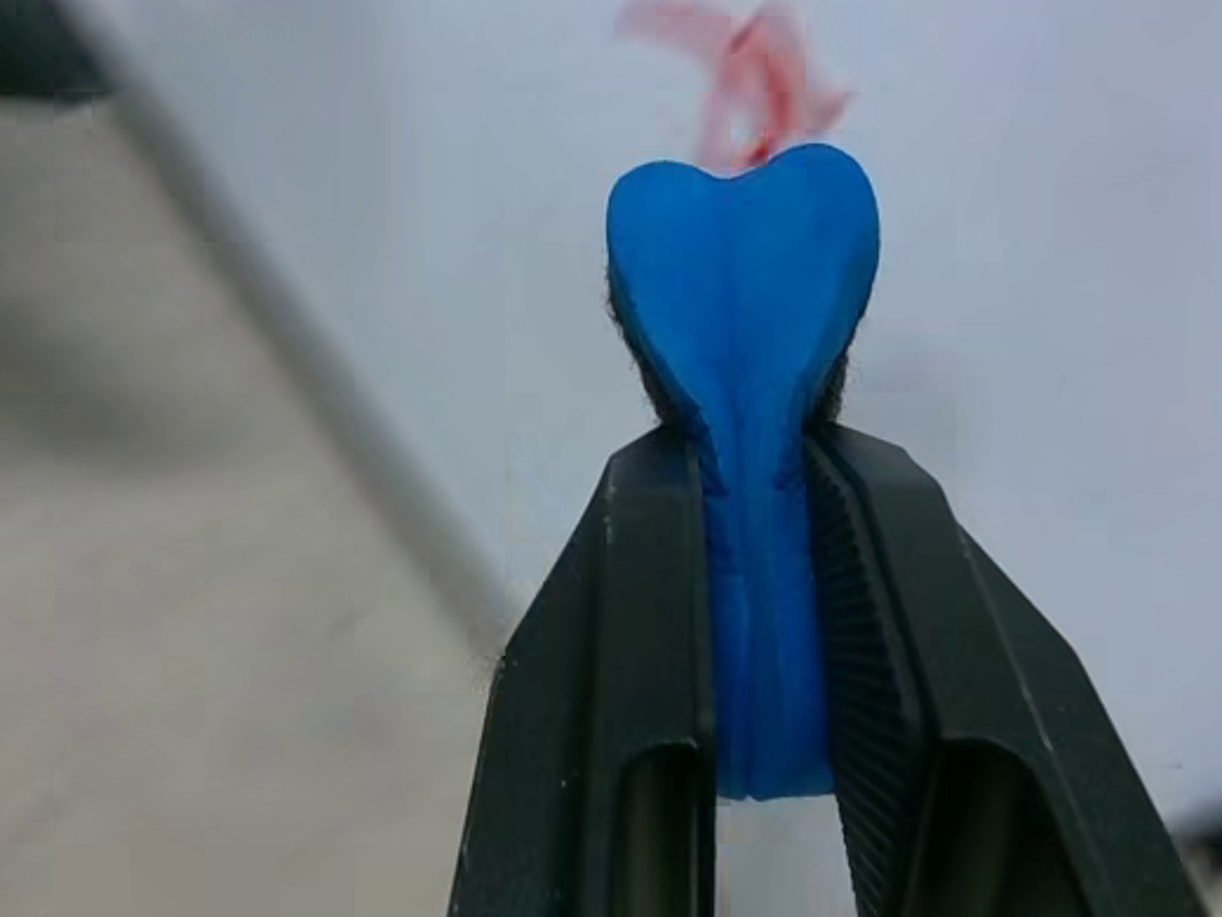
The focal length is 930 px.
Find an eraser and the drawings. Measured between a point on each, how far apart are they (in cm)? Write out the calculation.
Eraser: at (746, 330), depth ~ 9.8 cm
Drawings: at (736, 62), depth ~ 15.8 cm
Gap in the image plane ~ 4.8 cm
Depth gap = 15.8 - 9.8 = 6.0 cm
Straight-line distance = sqrt(gap in the image plane**2 + depth gap**2) = sqrt(4.8**2 + 6.0**2) = 7.7 cm
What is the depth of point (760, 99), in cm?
15.7
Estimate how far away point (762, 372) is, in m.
0.094
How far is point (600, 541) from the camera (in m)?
0.072
